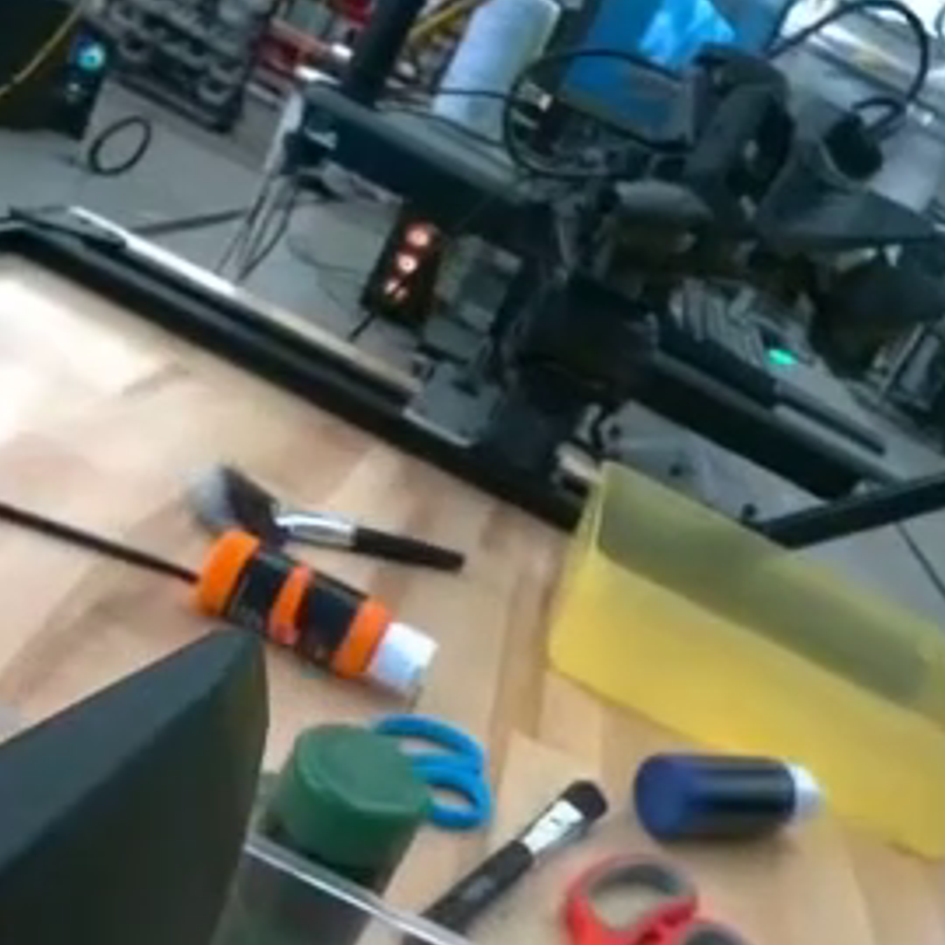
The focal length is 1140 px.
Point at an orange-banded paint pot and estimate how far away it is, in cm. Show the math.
Location: (264, 589)
Opposite edges: (208, 562), (425, 668)
Span in pixels = √((425 − 208)² + (668 − 562)²) = 242 px
Real span ≈ 9.9 cm
Distance from the camera = focal length × real span / span in pixels = 1140 × 9.9 / 242 = 46.6 cm
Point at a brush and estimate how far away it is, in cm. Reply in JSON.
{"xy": [232, 502], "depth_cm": 54.6}
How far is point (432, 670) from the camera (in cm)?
51.8
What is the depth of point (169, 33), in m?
5.358
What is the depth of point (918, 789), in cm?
56.9
